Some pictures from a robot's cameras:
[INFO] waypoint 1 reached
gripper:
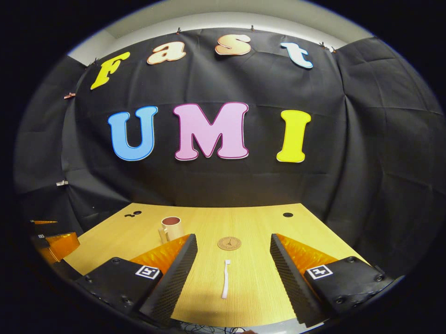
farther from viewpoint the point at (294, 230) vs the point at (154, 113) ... the point at (154, 113)
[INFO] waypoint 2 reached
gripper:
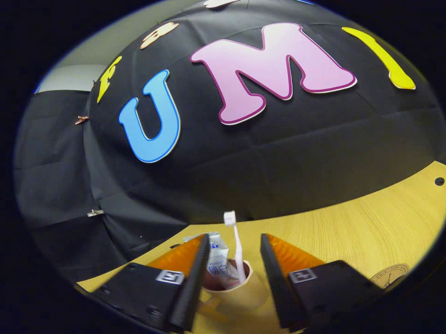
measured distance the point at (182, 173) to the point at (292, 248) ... 39.2 cm
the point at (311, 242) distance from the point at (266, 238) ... 21.0 cm
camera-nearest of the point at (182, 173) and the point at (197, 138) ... the point at (197, 138)
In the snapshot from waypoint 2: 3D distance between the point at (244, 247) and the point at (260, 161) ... 24.6 cm
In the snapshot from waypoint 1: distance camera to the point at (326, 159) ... 73.0 cm
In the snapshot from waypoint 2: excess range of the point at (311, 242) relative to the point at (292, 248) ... 13.8 cm
